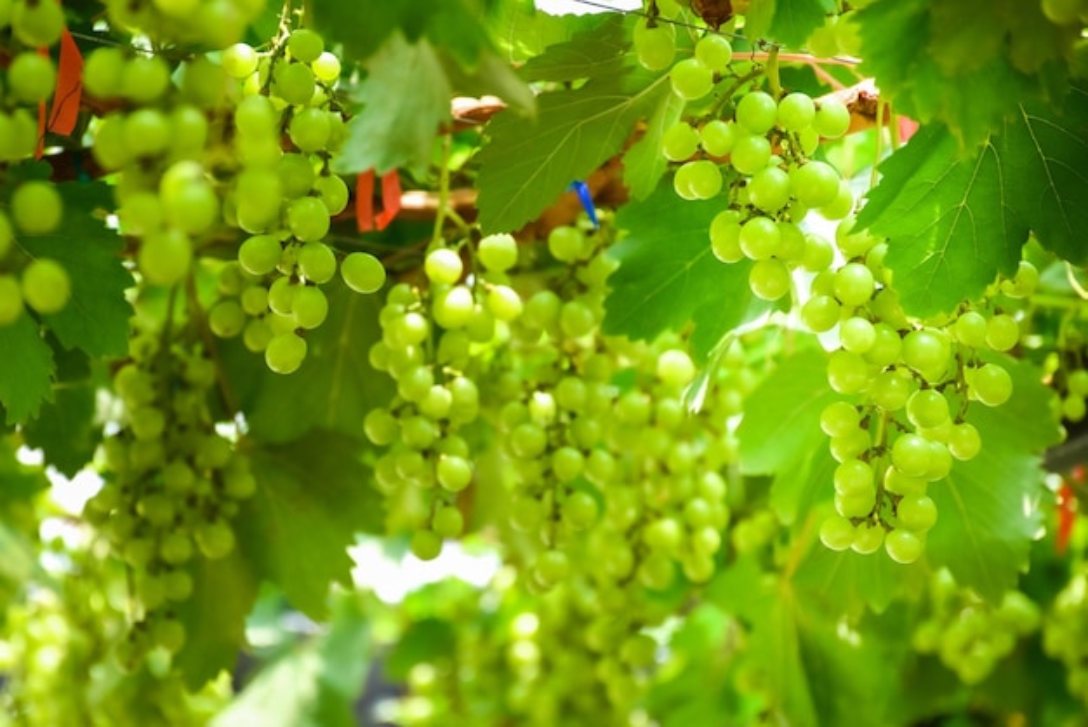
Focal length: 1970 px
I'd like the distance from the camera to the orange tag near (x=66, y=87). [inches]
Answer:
42.3 inches.
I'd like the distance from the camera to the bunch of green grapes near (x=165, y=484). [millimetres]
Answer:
1323 millimetres.
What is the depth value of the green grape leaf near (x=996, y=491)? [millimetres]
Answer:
1241 millimetres.
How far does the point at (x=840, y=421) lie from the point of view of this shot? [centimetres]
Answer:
106.2 centimetres.
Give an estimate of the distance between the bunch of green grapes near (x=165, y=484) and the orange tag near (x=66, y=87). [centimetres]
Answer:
34.0 centimetres.
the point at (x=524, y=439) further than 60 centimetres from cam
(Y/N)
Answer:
Y.
